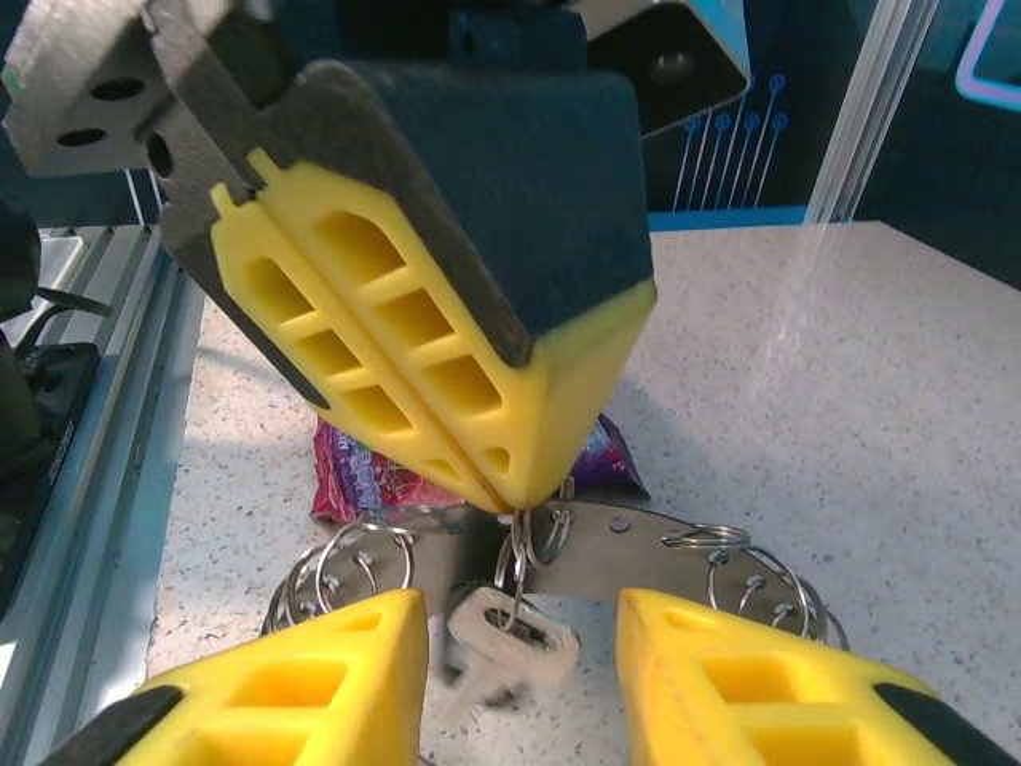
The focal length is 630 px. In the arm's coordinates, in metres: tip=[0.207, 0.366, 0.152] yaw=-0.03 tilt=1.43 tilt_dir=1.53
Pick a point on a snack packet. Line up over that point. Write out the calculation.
Snack packet: at (359, 479)
Going straight down, the gripper lands: below the picture
Gap right in the picture: about -0.066 m
Gap up in the picture: about 0.162 m
Picture right, in the arm's axes = (cos(yaw), sin(yaw)) = (cos(-0.03), sin(-0.03)) = (1.000, -0.030)
Picture up, in the arm's axes = (-sin(yaw), cos(yaw)) = (0.030, 1.000)
Move = gap right * picture right + gap up * picture up = -0.066 * (1.000, -0.030) + 0.162 * (0.030, 1.000) = (-0.061, 0.164) m
Goal = tip + move = (0.207, 0.366) + (-0.061, 0.164) = (0.146, 0.530) m
Length of the move = sqrt((-0.061)^2 + 0.164^2) = 0.175 m
Lined up already (within 0.02 m)? 0.175 >= 0.02, so no
